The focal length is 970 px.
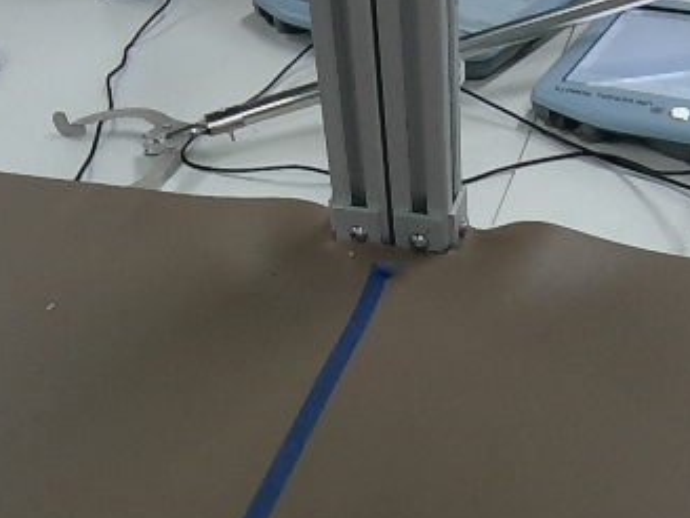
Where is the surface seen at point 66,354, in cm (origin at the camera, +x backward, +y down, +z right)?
(-47.5, 4.7, -13.5)

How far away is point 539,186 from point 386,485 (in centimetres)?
39.6

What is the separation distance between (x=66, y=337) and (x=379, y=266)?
6.29 inches

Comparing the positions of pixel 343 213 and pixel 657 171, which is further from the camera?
pixel 657 171

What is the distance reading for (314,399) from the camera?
1.422 ft

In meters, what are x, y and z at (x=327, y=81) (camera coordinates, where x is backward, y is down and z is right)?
(-0.461, -0.083, -0.008)

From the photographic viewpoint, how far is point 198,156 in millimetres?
816

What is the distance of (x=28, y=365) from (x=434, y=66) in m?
0.239

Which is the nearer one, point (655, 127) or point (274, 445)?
point (274, 445)

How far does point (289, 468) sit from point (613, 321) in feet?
0.551

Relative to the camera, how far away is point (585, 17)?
82.9cm

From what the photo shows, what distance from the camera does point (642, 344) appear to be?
0.438 meters

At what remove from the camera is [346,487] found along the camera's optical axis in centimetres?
39.1

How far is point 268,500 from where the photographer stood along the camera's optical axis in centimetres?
39.1

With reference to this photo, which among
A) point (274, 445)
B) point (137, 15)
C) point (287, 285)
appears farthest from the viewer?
point (137, 15)

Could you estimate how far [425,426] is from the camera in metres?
0.414

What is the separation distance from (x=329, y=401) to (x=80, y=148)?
0.497m

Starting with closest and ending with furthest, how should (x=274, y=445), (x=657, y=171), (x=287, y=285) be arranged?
(x=274, y=445) → (x=287, y=285) → (x=657, y=171)

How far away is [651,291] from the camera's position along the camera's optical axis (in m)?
0.465

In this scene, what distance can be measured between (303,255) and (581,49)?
43.0 cm

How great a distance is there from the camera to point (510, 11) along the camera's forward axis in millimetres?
907

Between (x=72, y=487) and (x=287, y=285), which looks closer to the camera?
(x=72, y=487)

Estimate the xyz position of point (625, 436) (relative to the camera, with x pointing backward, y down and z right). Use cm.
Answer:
(-39.6, 7.4, 11.7)
